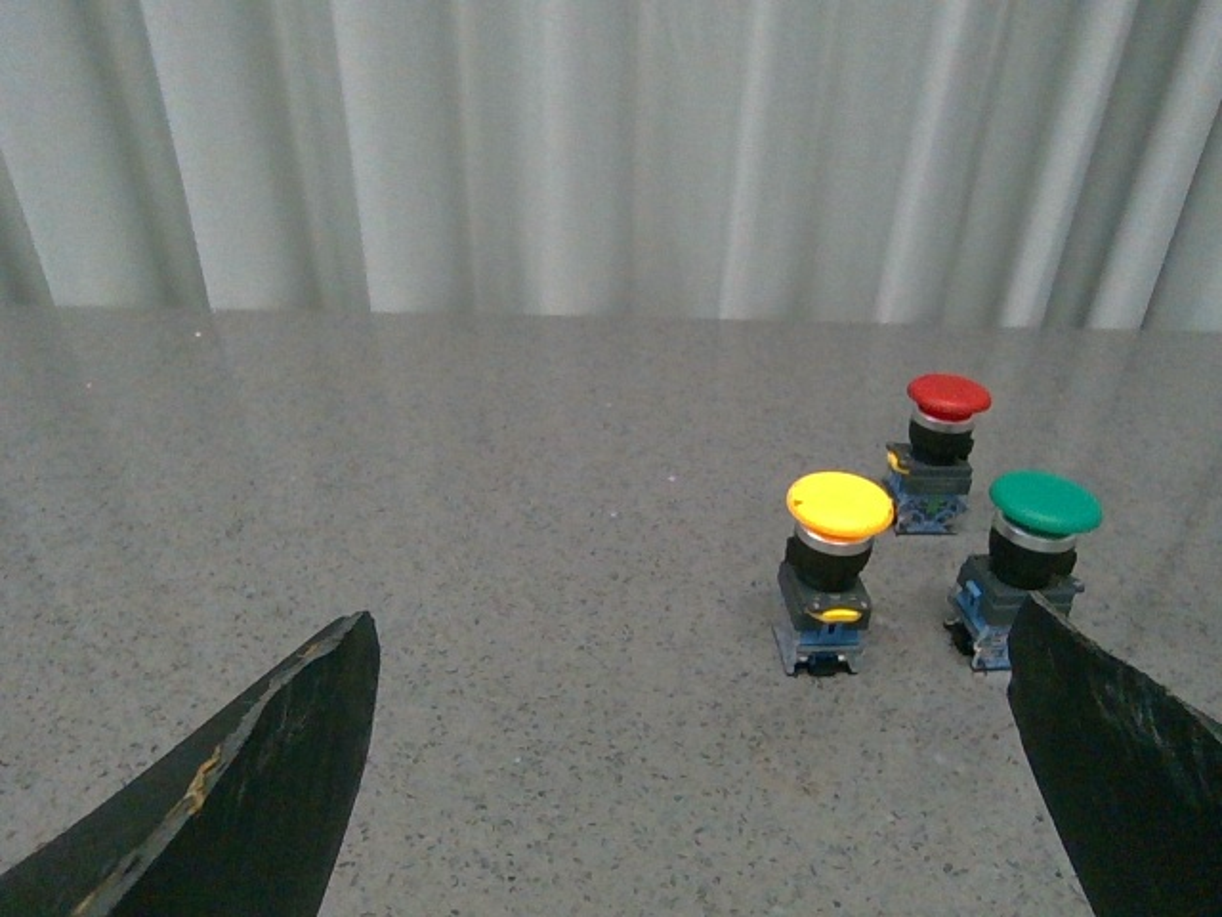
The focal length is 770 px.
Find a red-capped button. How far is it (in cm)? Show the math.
Location: (944, 396)
Edges: (909, 394), (990, 402)
Apparent span = √((990 - 909)² + (402 - 394)²) = 81 px
Actual span ≈ 3.6 cm
Distance from the camera = focal length × actual span / apparent span = 770 × 3.6 / 81 = 34.2 cm
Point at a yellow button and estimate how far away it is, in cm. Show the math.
Location: (837, 505)
Edges: (787, 506), (892, 506)
Apparent span = 892 - 787 = 105 px
Actual span ≈ 3.8 cm
Distance from the camera = focal length × actual span / apparent span = 770 × 3.8 / 105 = 27.9 cm
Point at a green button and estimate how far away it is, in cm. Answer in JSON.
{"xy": [1045, 505], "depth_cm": 27.7}
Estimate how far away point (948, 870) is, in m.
0.230
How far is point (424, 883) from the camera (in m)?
0.224
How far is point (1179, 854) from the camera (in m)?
0.073
